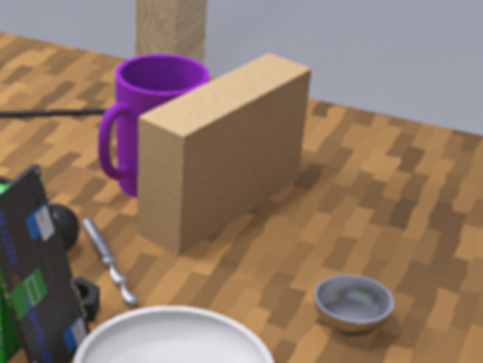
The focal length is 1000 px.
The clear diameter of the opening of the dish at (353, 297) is 5 centimeters.
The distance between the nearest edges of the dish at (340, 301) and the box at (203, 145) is 11 centimeters.
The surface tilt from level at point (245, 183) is 90°.
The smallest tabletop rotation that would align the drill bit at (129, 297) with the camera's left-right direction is 65°.
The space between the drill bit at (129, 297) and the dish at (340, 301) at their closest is 12 centimeters.
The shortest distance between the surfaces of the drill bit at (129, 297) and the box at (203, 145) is 3 centimeters.
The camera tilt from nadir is 59°.
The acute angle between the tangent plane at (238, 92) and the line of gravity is 90°.
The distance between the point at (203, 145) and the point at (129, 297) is 12 centimeters.
